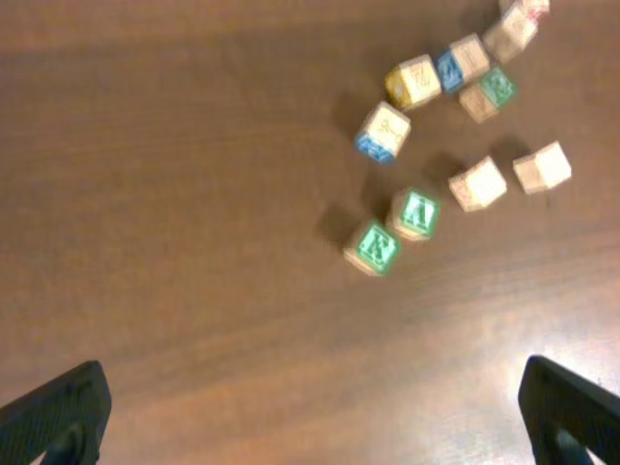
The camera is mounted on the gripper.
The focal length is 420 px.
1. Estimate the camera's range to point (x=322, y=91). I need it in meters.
0.364m
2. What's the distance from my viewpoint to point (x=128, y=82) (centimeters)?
33.2cm
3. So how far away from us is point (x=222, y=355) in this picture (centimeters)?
32.8cm
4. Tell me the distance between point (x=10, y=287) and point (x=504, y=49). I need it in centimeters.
45.8cm
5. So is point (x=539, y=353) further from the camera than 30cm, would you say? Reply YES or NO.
YES
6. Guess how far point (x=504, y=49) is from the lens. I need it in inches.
15.3in
